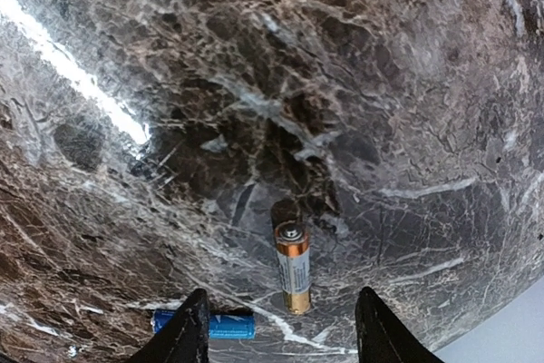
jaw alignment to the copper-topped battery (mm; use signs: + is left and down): -3, -13
